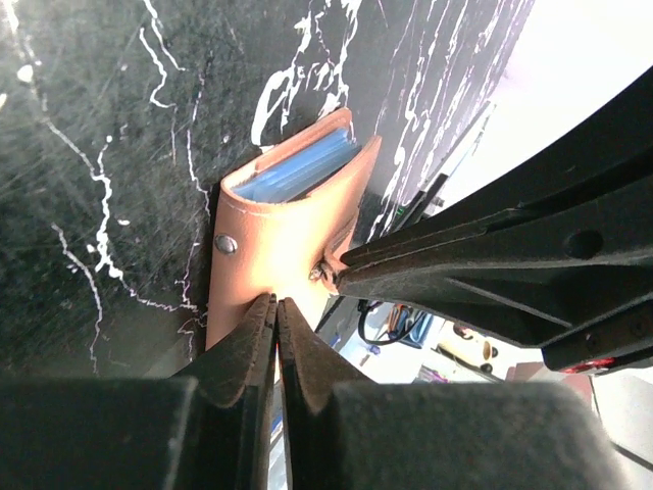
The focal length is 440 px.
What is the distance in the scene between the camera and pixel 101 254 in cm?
8.5

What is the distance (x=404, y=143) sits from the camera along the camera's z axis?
282 millimetres

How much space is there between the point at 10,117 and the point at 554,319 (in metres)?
0.163

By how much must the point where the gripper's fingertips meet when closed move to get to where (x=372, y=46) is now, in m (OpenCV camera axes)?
(0.034, -0.091, 0.013)

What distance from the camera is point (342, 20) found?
0.131 m

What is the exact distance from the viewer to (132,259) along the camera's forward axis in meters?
0.095

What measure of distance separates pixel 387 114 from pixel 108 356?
0.549 ft

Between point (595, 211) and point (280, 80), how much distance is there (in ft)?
0.299

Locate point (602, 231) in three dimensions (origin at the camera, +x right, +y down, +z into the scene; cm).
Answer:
(7.2, -0.4, 12.3)

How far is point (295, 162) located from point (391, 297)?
0.228 ft

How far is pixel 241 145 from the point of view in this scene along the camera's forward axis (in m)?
0.114

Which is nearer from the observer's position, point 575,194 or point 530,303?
point 575,194

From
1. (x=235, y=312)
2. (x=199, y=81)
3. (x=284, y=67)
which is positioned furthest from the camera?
(x=235, y=312)

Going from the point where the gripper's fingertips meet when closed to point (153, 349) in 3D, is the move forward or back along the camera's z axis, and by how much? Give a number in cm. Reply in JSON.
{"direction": "back", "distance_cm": 2.6}

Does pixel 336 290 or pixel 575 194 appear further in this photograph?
pixel 336 290

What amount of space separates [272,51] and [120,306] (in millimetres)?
71

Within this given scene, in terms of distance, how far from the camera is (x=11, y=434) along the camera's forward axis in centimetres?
2.9

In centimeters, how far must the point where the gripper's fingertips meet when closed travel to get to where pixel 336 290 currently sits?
3.5

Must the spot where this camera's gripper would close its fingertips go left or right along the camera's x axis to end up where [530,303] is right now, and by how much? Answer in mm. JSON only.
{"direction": "right", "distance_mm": 87}

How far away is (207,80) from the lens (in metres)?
0.090

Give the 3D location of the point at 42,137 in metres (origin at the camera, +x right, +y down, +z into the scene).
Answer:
(-0.043, -0.016, 0.062)

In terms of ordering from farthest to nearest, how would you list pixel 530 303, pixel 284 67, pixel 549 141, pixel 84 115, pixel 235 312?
pixel 549 141
pixel 530 303
pixel 235 312
pixel 284 67
pixel 84 115

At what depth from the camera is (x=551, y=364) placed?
0.568 feet

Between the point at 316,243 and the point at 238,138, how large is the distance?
52mm

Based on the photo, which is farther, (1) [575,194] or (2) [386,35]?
(2) [386,35]

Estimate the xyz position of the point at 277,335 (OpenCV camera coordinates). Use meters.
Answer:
(-0.013, 0.023, 0.111)

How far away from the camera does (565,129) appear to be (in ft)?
2.110
